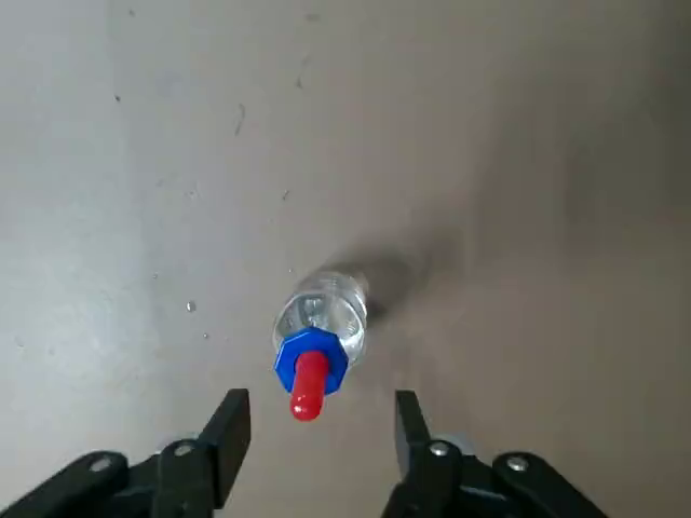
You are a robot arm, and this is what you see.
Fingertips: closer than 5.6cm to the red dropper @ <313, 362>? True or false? True
